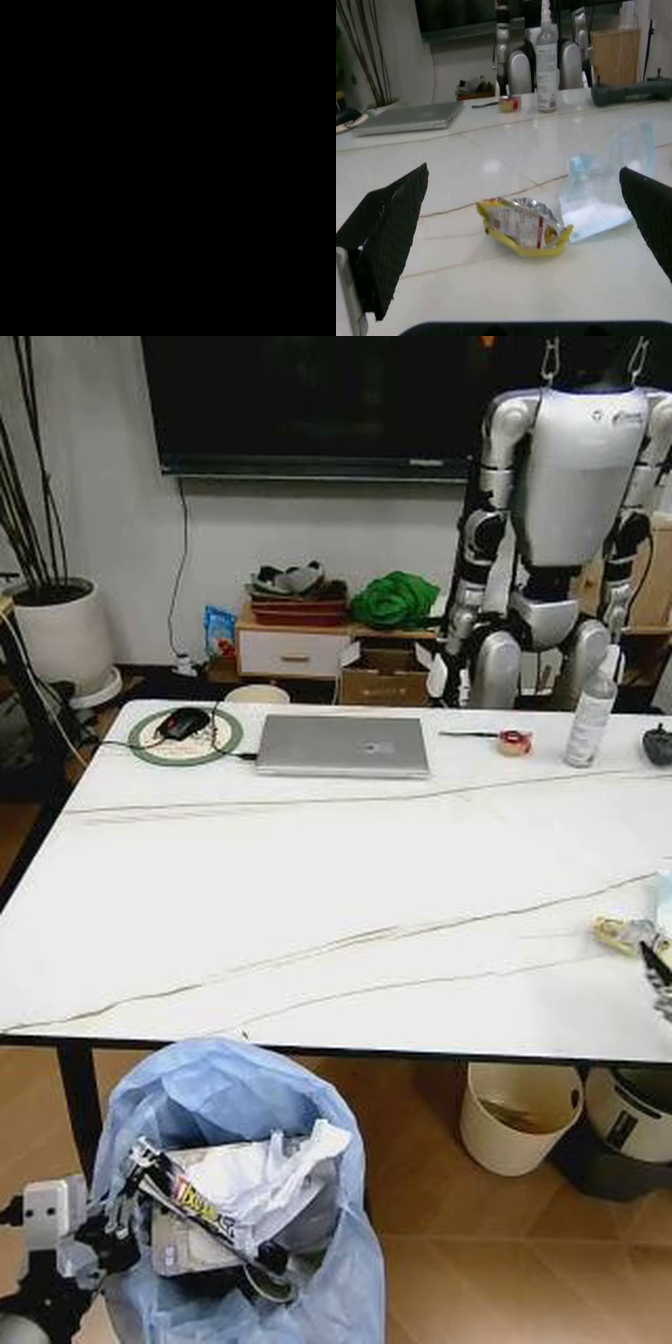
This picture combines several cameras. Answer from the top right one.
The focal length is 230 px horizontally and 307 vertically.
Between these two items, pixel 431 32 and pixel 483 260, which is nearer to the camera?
pixel 483 260

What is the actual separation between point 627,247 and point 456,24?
88.88 inches

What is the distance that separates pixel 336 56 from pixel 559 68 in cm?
253.8

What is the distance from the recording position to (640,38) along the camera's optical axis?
1.901 m

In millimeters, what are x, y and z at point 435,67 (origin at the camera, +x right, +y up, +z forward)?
(-736, 813, 2436)

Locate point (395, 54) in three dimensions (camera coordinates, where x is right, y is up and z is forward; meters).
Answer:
(-1.177, 0.922, 2.443)

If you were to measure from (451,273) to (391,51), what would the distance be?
8.785 feet

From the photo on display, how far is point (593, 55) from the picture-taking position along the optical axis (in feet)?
6.346

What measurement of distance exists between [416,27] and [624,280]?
8.565 ft

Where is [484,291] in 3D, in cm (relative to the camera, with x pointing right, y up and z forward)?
(-2.0, -9.7, 23.7)

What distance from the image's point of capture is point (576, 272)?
0.242m

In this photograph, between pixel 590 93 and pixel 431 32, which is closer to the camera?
pixel 590 93

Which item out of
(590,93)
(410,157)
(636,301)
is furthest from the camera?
(590,93)

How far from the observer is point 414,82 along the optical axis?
251.5 centimetres

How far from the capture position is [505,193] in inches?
14.40

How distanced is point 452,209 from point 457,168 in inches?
4.38

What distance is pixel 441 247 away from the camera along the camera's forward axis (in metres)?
0.292

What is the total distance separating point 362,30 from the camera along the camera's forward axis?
2.212 meters

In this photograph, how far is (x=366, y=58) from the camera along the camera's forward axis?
231.7 cm

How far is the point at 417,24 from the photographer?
231.3 cm

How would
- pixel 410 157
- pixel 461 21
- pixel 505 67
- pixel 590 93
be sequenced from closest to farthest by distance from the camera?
pixel 410 157
pixel 590 93
pixel 505 67
pixel 461 21

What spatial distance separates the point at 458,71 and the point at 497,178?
2.218 metres

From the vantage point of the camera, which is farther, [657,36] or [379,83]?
[379,83]
